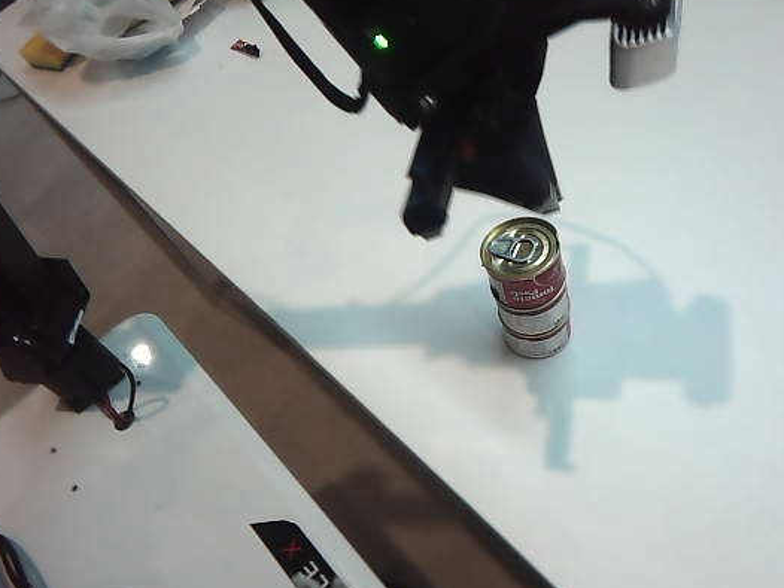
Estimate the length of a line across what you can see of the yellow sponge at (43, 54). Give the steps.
Actual size ≈ 6.9 cm
Opposite edges: (25, 41), (63, 68)
Size in pixels = √((63 - 25)² + (68 - 41)²) = 47 px
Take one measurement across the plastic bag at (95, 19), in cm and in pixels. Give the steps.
Actual size ≈ 17.9 cm
Opposite edges: (35, 19), (181, 19)
Size in pixels = 181 - 35 = 146 px
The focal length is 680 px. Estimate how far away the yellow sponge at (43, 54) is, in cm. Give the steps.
Depth = focal length × actual size / size in pixels = 680 × 6.9 / 47 = 99.8 cm
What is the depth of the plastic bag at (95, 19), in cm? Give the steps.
Depth = focal length × actual size / size in pixels = 680 × 17.9 / 146 = 83.4 cm
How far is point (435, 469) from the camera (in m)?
0.507
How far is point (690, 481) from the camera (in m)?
0.456
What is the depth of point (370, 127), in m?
0.726
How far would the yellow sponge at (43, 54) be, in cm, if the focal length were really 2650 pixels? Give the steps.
Depth = focal length × actual size / size in pixels = 2650 × 6.9 / 47 = 389.0 cm
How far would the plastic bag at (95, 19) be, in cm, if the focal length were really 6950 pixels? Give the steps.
Depth = focal length × actual size / size in pixels = 6950 × 17.9 / 146 = 852.1 cm
